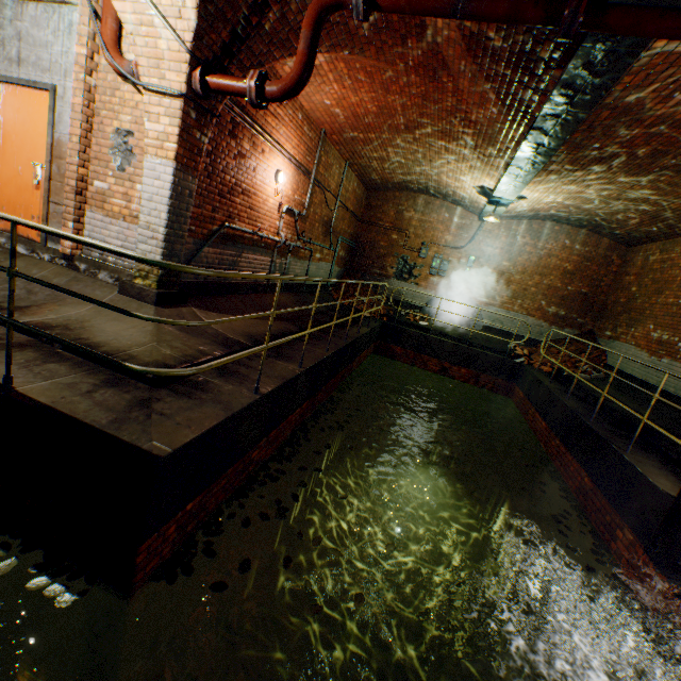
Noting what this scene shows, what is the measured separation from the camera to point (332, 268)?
39.3ft

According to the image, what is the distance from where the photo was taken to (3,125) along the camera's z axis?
511 cm

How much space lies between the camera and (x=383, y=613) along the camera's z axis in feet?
23.3

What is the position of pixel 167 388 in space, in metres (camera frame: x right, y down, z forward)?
(-1.70, 0.47, 3.34)

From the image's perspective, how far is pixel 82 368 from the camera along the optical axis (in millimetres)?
3291

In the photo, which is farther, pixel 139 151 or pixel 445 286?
pixel 445 286

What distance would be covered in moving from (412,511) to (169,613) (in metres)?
8.44

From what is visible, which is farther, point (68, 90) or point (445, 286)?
point (445, 286)

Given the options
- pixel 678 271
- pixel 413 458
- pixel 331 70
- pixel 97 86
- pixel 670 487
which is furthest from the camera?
pixel 413 458

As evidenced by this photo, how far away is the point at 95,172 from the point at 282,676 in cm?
813

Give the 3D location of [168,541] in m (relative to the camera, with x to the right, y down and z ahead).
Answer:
(-1.48, 1.72, 2.93)

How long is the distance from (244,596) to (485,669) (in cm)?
448

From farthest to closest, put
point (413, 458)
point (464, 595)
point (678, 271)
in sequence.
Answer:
point (413, 458), point (678, 271), point (464, 595)

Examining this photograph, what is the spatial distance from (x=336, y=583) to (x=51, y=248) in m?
8.19

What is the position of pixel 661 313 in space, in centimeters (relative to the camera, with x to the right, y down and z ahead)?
(824, -70, 874)

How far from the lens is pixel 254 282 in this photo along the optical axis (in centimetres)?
739

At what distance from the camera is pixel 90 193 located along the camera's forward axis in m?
4.94

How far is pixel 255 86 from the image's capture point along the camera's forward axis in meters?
3.80

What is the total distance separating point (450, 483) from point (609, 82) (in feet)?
36.1

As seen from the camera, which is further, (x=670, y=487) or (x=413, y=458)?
(x=413, y=458)

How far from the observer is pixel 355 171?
36.6 feet

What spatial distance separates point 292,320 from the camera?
7.31m

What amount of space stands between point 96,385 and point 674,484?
264 inches
